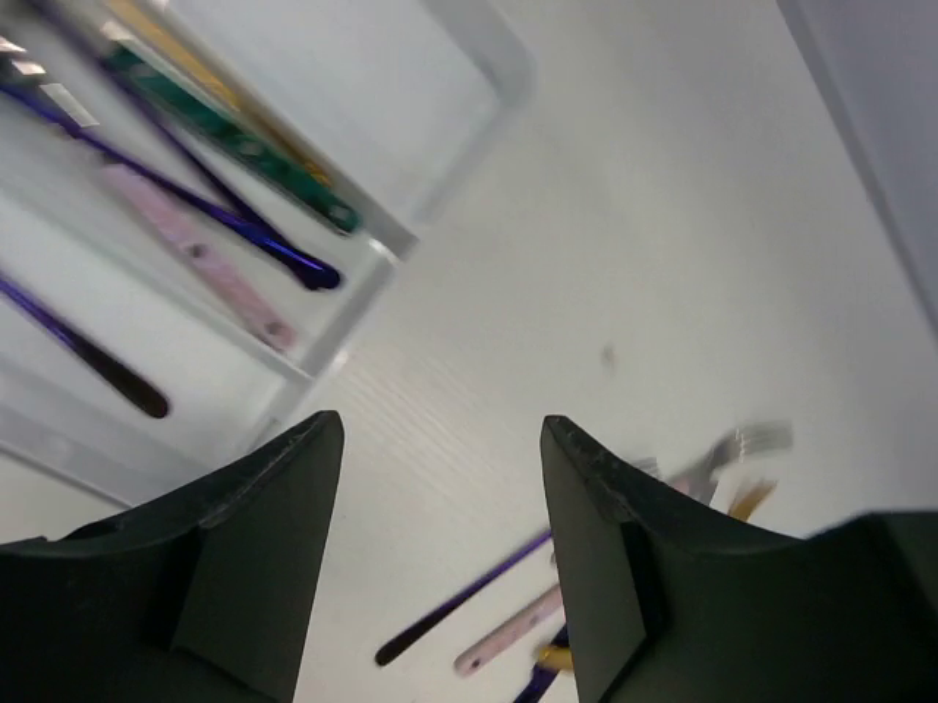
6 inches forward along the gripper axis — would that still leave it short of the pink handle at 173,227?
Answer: nope
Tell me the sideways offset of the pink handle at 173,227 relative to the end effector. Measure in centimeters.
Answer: 11.6 centimeters left
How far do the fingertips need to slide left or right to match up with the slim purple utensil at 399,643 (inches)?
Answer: 1.3 inches left
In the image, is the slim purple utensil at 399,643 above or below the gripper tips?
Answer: below
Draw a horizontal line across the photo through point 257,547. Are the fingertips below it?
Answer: nope
